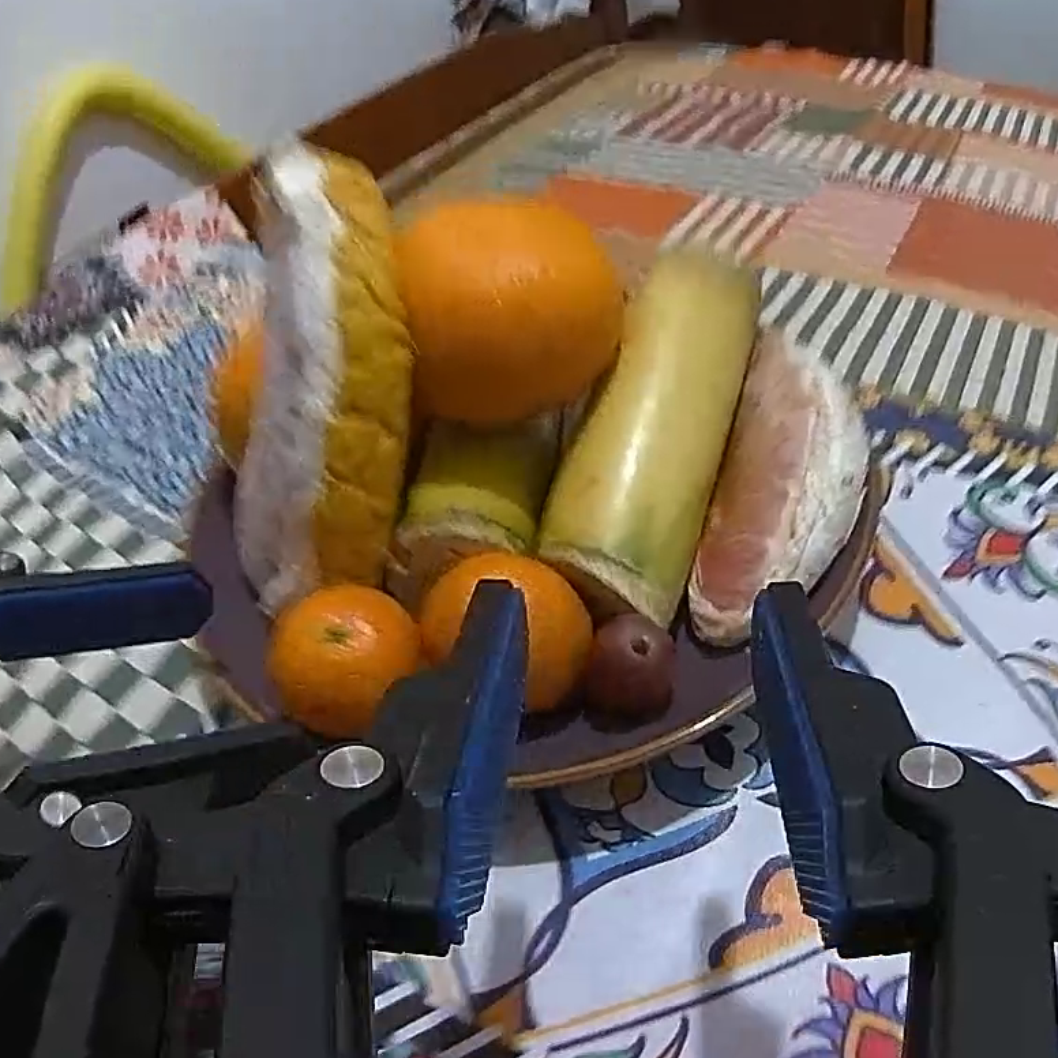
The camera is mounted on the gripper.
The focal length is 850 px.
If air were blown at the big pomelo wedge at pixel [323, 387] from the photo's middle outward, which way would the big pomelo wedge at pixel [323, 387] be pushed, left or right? left
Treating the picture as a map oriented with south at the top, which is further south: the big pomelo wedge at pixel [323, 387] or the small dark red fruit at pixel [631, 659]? the big pomelo wedge
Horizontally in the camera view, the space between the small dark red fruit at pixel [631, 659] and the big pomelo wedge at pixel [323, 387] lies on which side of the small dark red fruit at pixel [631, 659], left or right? left
